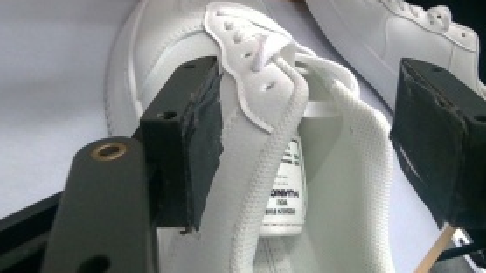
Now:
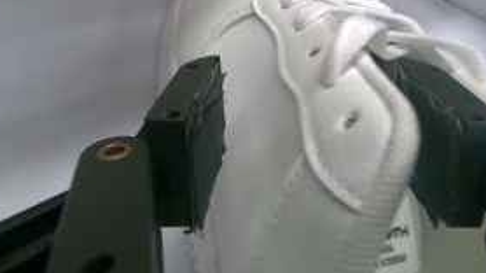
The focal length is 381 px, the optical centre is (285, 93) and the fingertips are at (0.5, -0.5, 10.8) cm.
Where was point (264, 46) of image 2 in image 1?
[210, 51]
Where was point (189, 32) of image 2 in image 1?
[148, 38]
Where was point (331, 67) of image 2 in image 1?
[258, 62]
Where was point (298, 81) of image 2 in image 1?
[235, 70]
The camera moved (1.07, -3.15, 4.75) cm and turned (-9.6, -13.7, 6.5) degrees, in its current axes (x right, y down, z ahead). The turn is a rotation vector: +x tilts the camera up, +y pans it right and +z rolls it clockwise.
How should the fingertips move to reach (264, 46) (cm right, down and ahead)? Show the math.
Same point in image 1: (210, 51)
Lens distortion: small
Corrected for the turn = (210, 51) rotated by (9.6, 13.7, -6.5) degrees = (293, -10)
Parallax in y = -10 - 46 = -56 px
Pixels from centre = -10 - 93 = -103 px
Depth = (focal length × move down - pixels from centre × move ahead) / parallax = (381 × (-3.15) - (-103) × 4.75) / (-56) = (-1200.15 - (-489.25)) / (-56) = -710.9 / (-56) = 12.7 cm
Right of the camera = (x - centre x) × depth / focal length = (264 - 285) × 12.7 / 381 = -0.7 cm
Down from the camera = (y - centre y) × depth / focal length = (46 - 93) × 12.7 / 381 = -1.6 cm
Offset = (right, down, depth) - fingertips = (-0.7, -1.6, 12.7) - (0.5, -0.5, 10.8) = (-1.2, -1.1, 1.9) cm
Between the fingers? no
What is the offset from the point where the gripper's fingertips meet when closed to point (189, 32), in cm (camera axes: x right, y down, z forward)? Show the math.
Same point in image 1: (148, 38)
Lens distortion: small
Corrected for the turn = (148, 38) rotated by (9.6, 13.7, -6.5) degrees = (233, -14)
Parallax in y = -14 - 32 = -46 px
Pixels from centre = -14 - 93 = -107 px
Depth = (focal length × move down - pixels from centre × move ahead) / parallax = (381 × (-3.15) - (-107) × 4.75) / (-46) = (-1200.15 - (-508.25)) / (-46) = -691.9 / (-46) = 15.0 cm
Right of the camera = (x - centre x) × depth / focal length = (189 - 285) × 15.0 / 381 = -3.8 cm
Down from the camera = (y - centre y) × depth / focal length = (32 - 93) × 15.0 / 381 = -2.4 cm
Offset = (right, down, depth) - fingertips = (-3.8, -2.4, 15.0) - (0.5, -0.5, 10.8) = (-4.3, -1.9, 4.2) cm
Between the fingers? no
